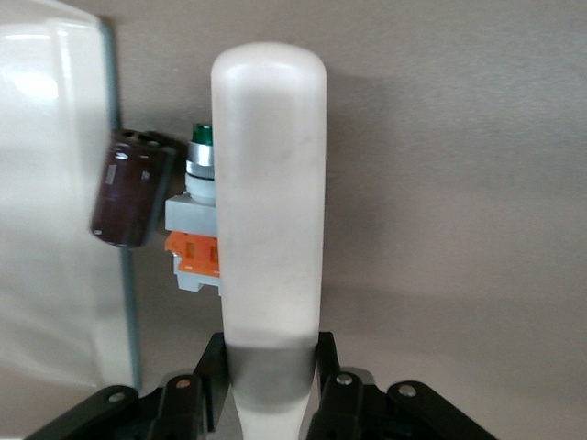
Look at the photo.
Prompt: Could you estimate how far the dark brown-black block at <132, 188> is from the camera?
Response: Roughly 0.154 m.

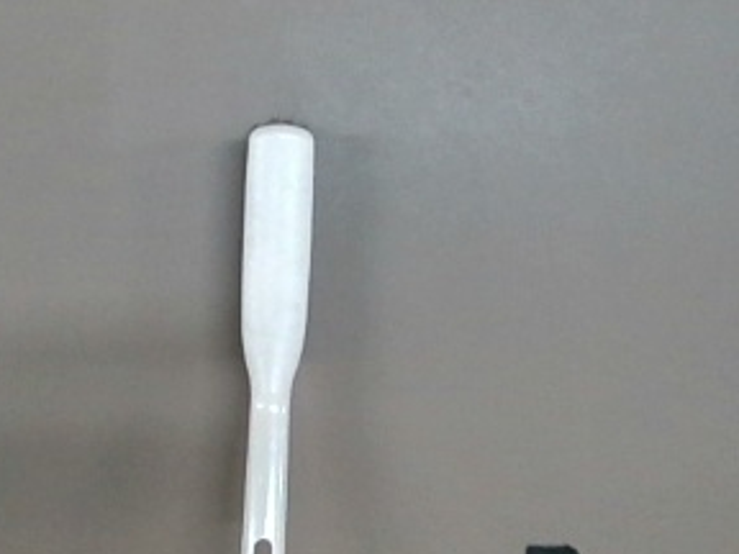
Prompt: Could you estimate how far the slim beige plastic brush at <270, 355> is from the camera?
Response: Roughly 0.580 m.

